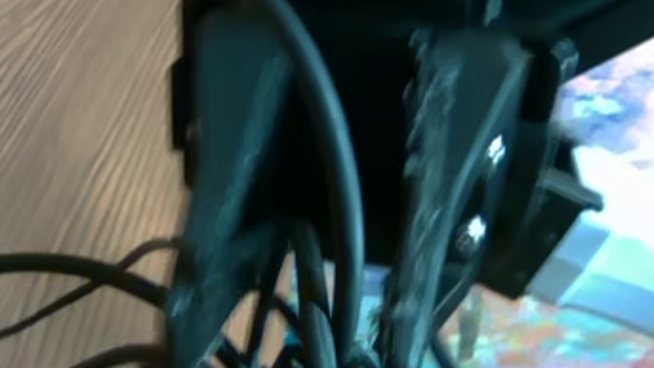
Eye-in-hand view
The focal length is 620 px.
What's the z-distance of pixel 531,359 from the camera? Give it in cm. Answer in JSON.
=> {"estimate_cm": 134.6}
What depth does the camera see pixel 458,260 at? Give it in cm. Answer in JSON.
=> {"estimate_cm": 14.2}
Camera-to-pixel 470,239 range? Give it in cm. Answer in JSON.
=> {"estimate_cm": 14.2}
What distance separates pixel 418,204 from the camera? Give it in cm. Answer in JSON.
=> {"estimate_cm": 10.8}
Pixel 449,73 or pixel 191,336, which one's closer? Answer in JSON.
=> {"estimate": "pixel 191,336"}
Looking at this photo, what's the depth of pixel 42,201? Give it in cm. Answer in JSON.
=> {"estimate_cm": 44.6}
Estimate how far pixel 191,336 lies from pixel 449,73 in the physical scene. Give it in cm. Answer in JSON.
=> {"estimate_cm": 7.1}
